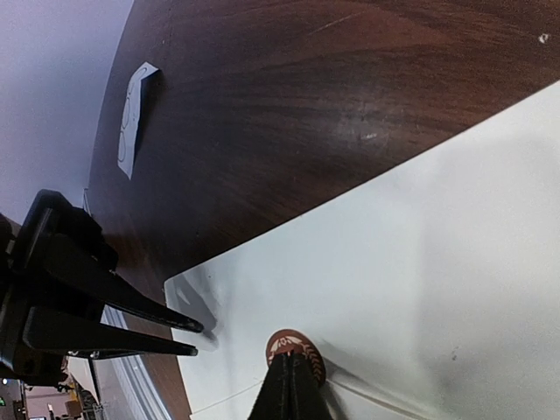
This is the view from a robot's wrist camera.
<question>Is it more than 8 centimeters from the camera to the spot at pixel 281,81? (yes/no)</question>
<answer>Yes.</answer>
